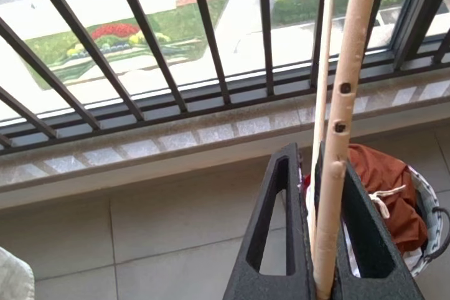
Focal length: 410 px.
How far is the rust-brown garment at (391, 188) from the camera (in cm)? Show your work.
True size ≈ 26.8 cm
Endpoints: (370, 148), (422, 245)
Size in pixels = sqrt((422 - 370)^2 + (245 - 148)^2) = 110 px
Distance = focal length * true size / size in pixels = 410 * 26.8 / 110 = 99.9 cm
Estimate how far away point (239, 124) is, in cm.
121.8
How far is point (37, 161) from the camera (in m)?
1.191
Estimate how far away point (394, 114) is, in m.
1.321
